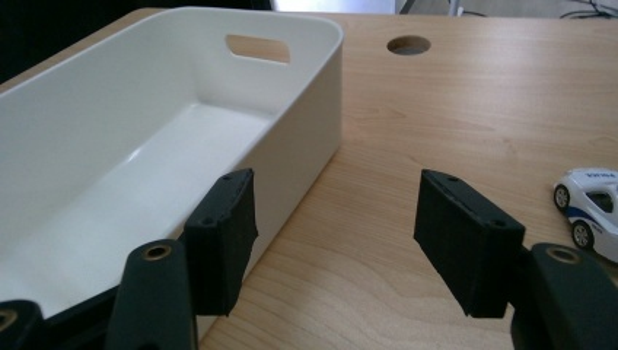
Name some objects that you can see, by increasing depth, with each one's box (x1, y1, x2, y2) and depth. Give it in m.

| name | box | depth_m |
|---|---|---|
| white toy car | [554, 168, 618, 262] | 0.178 |
| white plastic bin | [0, 7, 343, 316] | 0.279 |

